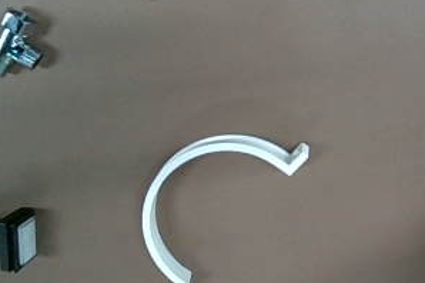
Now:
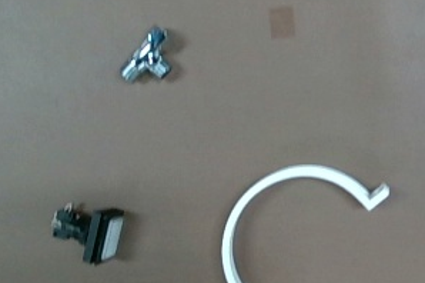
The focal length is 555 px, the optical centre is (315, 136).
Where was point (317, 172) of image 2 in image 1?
[228, 144]
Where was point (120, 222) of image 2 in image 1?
[31, 223]
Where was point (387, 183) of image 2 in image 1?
[306, 142]
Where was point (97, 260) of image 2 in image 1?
[16, 267]
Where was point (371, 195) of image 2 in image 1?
[290, 158]
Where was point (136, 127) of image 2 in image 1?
[20, 124]
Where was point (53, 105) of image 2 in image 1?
out of view
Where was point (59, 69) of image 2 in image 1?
out of view
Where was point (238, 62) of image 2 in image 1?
[117, 34]
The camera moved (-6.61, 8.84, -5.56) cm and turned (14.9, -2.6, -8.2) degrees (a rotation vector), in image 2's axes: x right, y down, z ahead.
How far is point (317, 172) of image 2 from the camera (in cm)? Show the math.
Match in image 1: (228, 144)
Lens distortion: small
Without the rotation = (228, 144) rotated by (-14.9, 2.6, 8.2) degrees = (240, 280)
Shift in y = 280 - 172 = 108 px
Pixels from centre = 280 - 136 = 144 px
Depth = (focal length × move down - pixels from centre × move ahead) / shift = (555 × 8.84 - 144 × (-5.56)) / 108 = (4906.2 - (-800.64)) / 108 = 5706.84 / 108 = 52.8 cm
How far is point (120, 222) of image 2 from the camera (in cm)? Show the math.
Match in image 1: (31, 223)
Lens distortion: small
Without the rotation = (31, 223) rotated by (-14.9, 2.6, 8.2) degrees = (24, 333)
Shift in y = 333 - 222 = 111 px
Pixels from centre = 333 - 136 = 197 px
Depth = (focal length × move down - pixels from centre × move ahead) / shift = (555 × 8.84 - 197 × (-5.56)) / 111 = (4906.2 - (-1095.32)) / 111 = 6001.52 / 111 = 54.1 cm
